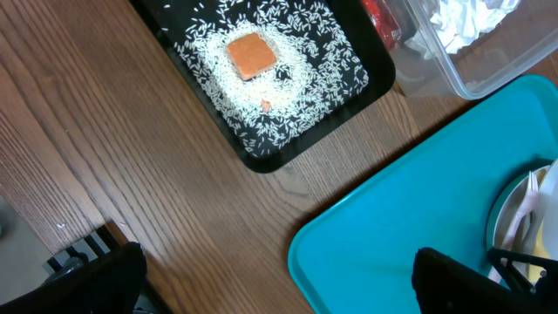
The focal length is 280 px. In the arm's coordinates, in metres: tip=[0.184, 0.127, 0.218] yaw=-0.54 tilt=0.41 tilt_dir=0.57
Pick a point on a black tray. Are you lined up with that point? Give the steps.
Black tray: pixel (159, 18)
Where the gripper would land: (240, 169)
Error right in the image: about -0.082 m
Error up in the image: about 0.155 m
Image right, in the arm's axes = (cos(yaw), sin(yaw)) = (cos(-0.54), sin(-0.54)) = (0.858, -0.514)
Image up, in the arm's axes = (-sin(yaw), cos(yaw)) = (0.514, 0.858)
Move = error right * image right + error up * image up = -0.082 * (0.858, -0.514) + 0.155 * (0.514, 0.858) = (0.009, 0.175) m
Target = tip + move = (0.184, 0.127) + (0.009, 0.175) = (0.193, 0.302) m
Distance to move = sqrt(0.009^2 + 0.175^2) = 0.175 m
Lined up (within 0.02 m)? 0.175 >= 0.02, so no
